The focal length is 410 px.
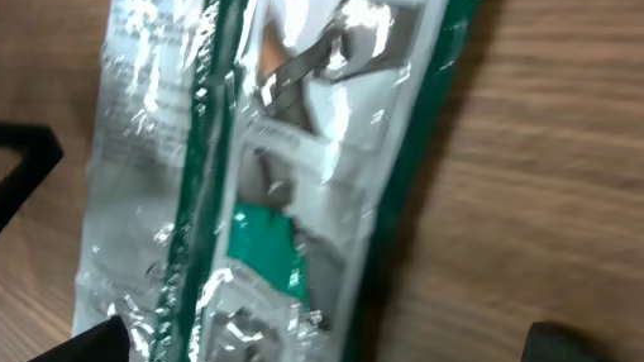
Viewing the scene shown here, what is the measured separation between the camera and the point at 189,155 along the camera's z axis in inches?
5.50

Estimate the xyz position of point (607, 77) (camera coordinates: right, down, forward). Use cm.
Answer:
(6.0, -2.2, 8.5)

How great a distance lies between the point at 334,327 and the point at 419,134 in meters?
0.053

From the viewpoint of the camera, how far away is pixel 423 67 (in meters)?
0.092

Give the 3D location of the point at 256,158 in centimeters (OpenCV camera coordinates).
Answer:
(-2.0, -0.7, 12.3)

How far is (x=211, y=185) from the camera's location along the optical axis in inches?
5.36

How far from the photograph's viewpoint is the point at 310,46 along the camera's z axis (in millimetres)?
107

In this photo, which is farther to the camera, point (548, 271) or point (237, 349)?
point (237, 349)

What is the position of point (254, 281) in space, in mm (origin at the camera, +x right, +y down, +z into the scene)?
(-21, 31, 128)

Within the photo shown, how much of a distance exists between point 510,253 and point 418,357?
39mm

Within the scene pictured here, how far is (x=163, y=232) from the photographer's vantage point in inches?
5.81

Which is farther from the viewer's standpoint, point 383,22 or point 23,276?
point 23,276

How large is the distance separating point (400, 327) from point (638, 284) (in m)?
0.057

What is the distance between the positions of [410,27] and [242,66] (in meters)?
0.054

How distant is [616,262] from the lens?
86 millimetres

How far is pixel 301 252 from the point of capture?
0.359 feet

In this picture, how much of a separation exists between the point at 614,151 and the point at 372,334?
0.253 feet

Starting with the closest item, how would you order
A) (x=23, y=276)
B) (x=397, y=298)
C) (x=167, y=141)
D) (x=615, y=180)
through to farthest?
(x=615, y=180), (x=397, y=298), (x=167, y=141), (x=23, y=276)

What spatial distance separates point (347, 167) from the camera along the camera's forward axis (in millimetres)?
100

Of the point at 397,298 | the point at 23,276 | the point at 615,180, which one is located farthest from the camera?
the point at 23,276

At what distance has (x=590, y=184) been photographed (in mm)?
88
